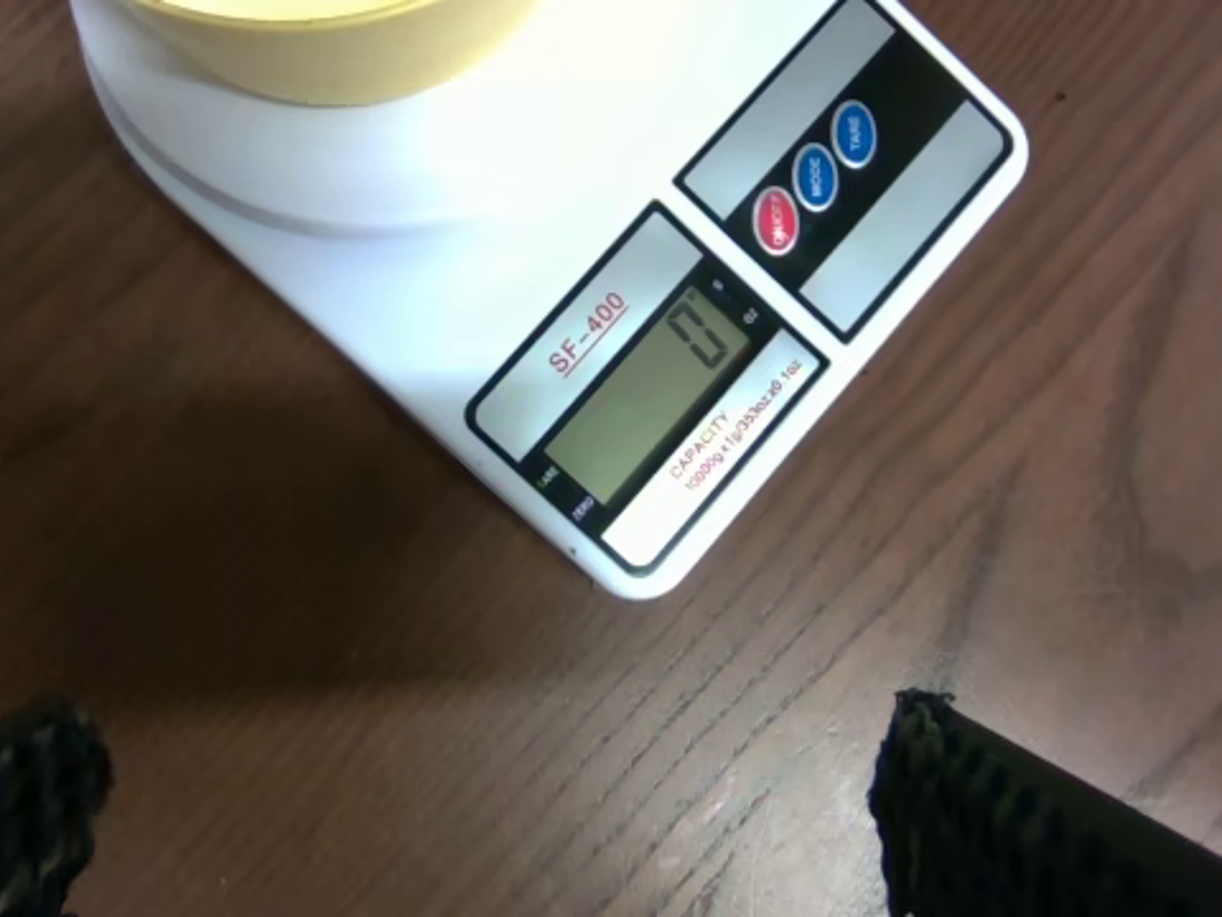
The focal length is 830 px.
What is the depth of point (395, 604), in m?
0.198
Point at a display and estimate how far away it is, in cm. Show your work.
Location: (691, 345)
Edge pixels: (575, 477), (721, 314)
Size in the image = √((721 − 575)² + (477 − 314)²) = 219 px
Physical size ≈ 5.0 cm
Depth = focal length × physical size / size in the image = 830 × 5.0 / 219 = 18.9 cm
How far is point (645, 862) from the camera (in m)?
0.190
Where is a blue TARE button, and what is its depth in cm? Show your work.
Location: (856, 123)
Edge pixels: (855, 103), (855, 169)
Size in the image = 169 − 103 = 66 px
Physical size ≈ 1.6 cm
Depth = focal length × physical size / size in the image = 830 × 1.6 / 66 = 20.1 cm
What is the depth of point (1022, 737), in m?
0.194
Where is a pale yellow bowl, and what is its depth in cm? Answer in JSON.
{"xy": [314, 52], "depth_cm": 13.8}
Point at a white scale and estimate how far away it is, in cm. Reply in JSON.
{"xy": [612, 243], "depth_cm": 18.7}
